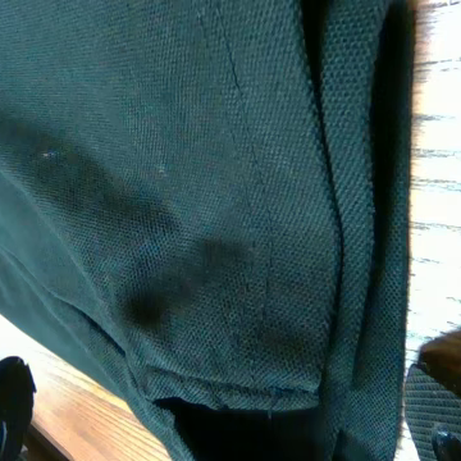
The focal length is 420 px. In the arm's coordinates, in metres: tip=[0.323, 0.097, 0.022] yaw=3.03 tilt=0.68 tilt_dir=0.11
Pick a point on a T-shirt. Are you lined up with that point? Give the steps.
T-shirt: pixel (132, 158)
Going straight down, the gripper lands at: (227, 370)
Gap right in the picture ≈ -0.046 m
Gap up in the picture ≈ 0.035 m
Picture right, in the arm's axes = (cos(yaw), sin(yaw)) = (cos(3.03), sin(3.03)) = (-0.994, 0.111)
Picture up, in the arm's axes = (-sin(yaw), cos(yaw)) = (-0.111, -0.994)
Move = gap right × picture right + gap up × picture up = -0.046 × (-0.994, 0.111) + 0.035 × (-0.111, -0.994) = (0.042, -0.040) m
Goal = tip + move = (0.323, 0.097) + (0.042, -0.040) = (0.365, 0.057) m
Length of the move = √(0.042² + (-0.040)²) = 0.058 m
Lined up (within 0.02 m)? 0.058 ≥ 0.02, so no
